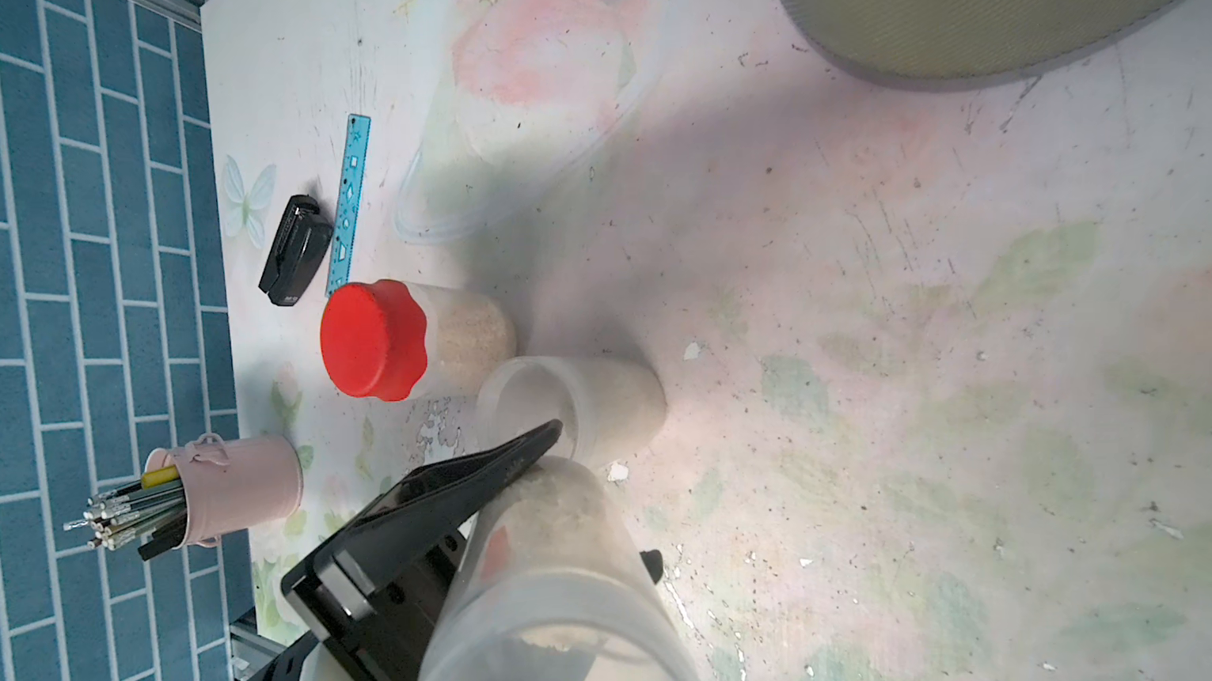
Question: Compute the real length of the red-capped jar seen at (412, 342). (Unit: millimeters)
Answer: 135 mm

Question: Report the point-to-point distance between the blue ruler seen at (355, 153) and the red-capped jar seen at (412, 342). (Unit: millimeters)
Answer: 278 mm

